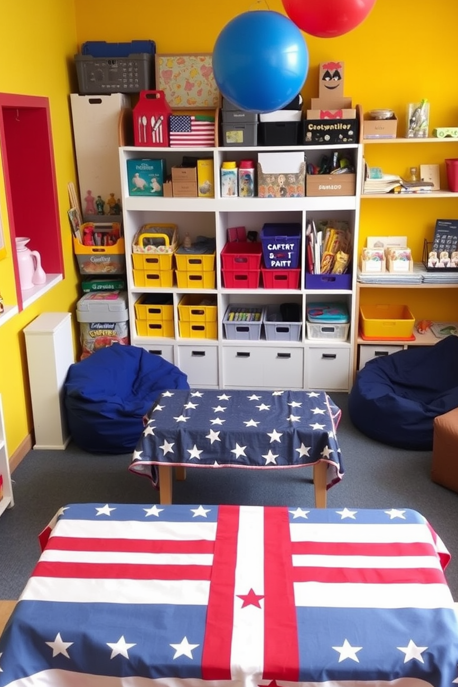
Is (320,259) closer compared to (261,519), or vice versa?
(261,519)

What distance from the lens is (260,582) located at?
2004 millimetres

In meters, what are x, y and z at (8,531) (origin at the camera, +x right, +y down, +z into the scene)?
(-1.02, 0.87, 3.25)

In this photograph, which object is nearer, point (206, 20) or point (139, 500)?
point (139, 500)

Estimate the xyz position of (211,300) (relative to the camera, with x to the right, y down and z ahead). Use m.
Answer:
(-0.12, -0.30, 4.83)

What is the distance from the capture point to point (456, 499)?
11.3 feet

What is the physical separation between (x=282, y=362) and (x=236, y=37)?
2691 millimetres

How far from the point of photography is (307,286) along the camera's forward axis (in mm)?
4557

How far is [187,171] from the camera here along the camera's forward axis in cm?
441

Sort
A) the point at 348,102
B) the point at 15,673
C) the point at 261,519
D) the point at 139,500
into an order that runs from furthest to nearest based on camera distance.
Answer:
1. the point at 348,102
2. the point at 139,500
3. the point at 261,519
4. the point at 15,673

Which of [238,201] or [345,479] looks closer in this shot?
[345,479]

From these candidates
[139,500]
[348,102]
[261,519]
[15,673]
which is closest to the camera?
[15,673]

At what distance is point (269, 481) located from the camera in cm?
364

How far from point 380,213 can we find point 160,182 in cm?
148

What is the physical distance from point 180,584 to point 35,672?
0.44m

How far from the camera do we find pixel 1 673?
177 centimetres

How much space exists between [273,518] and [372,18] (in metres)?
3.39

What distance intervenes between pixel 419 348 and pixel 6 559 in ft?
9.02

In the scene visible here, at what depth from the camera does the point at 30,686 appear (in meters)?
1.78

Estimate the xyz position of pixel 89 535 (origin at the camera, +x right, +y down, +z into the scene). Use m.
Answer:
(-0.44, 0.61, 2.23)

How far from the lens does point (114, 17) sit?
4.55 m

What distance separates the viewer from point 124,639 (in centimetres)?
180

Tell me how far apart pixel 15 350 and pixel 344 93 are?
2.60 metres
